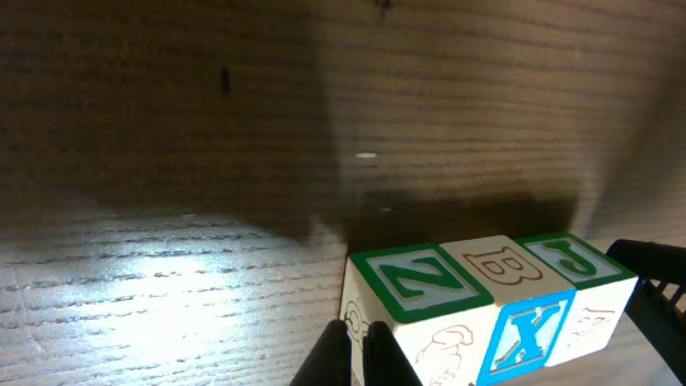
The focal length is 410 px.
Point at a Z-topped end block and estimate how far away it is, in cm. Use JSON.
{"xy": [412, 290], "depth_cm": 10.3}
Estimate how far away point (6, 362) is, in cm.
9.0
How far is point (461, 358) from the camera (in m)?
0.10
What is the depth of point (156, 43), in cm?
7.6
